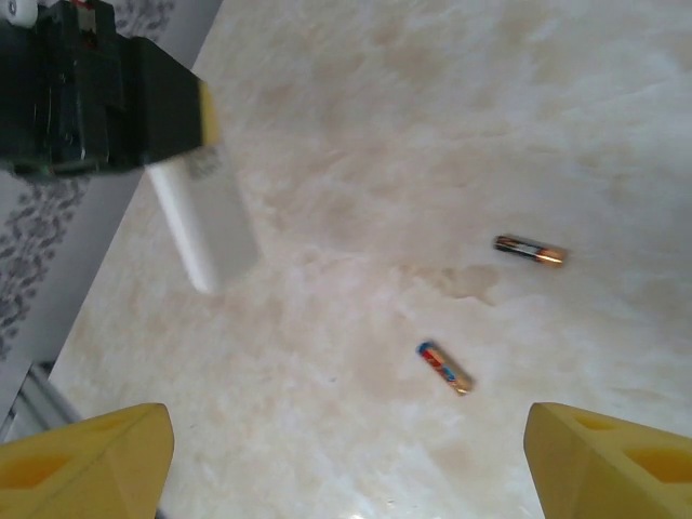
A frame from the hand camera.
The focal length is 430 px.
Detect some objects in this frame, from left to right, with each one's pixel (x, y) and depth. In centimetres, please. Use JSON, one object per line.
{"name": "blue and gold battery", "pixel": [452, 373], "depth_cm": 27.3}
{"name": "black and copper battery", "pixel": [549, 255], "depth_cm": 26.2}

